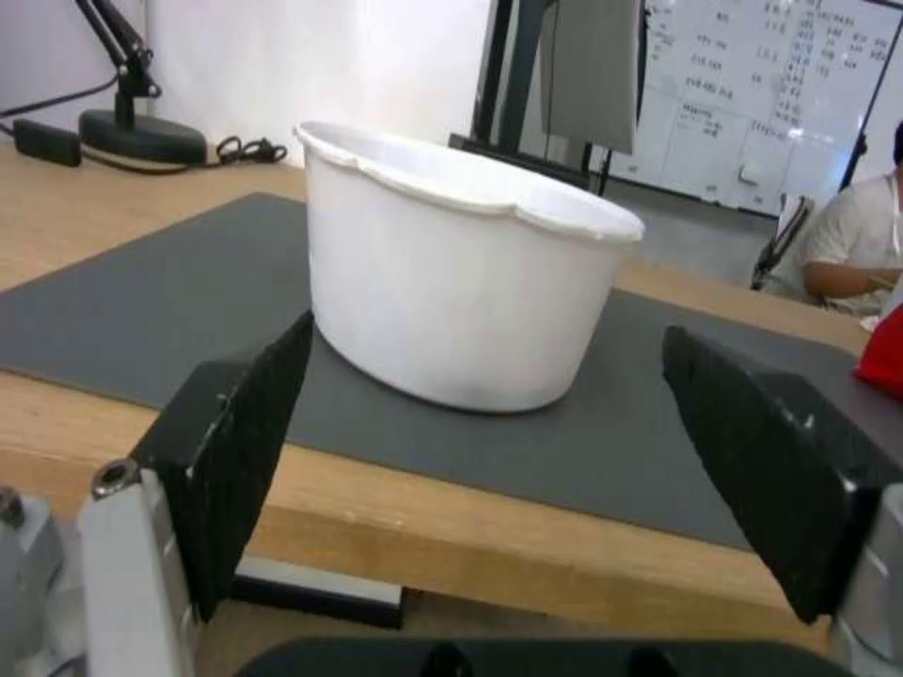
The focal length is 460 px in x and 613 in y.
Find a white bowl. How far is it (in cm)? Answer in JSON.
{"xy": [462, 266], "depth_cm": 22.4}
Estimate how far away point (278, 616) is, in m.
1.150
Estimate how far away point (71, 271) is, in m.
0.293
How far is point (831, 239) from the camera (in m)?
1.863
